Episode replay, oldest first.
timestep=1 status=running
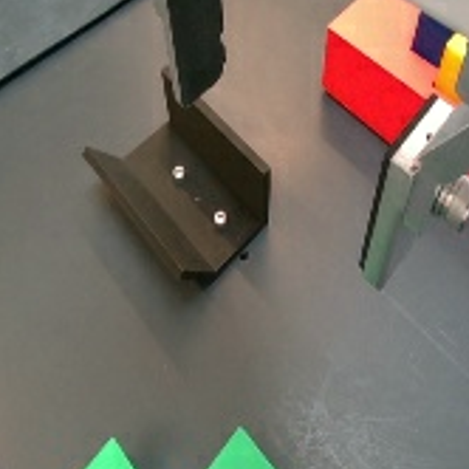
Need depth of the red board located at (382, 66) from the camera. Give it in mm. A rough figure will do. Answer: 352 millimeters
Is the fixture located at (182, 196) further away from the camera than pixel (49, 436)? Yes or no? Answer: Yes
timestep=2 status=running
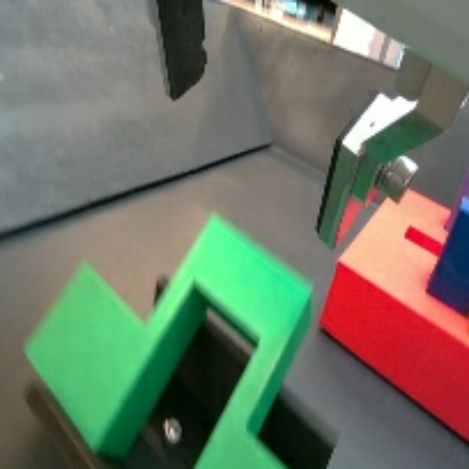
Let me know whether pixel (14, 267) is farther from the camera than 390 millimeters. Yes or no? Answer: No
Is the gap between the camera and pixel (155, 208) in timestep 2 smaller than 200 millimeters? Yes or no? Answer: No
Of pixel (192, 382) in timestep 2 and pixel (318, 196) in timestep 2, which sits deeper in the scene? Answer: Pixel (318, 196) in timestep 2
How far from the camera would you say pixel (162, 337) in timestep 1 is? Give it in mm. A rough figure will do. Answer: 316 millimeters
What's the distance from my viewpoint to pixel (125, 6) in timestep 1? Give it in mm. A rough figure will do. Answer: 491 millimeters
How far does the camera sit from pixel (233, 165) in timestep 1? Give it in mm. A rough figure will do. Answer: 341 millimeters
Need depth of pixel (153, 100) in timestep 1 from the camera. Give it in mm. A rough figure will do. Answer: 425 millimeters
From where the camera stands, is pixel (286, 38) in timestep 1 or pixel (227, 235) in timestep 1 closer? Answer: Pixel (227, 235) in timestep 1
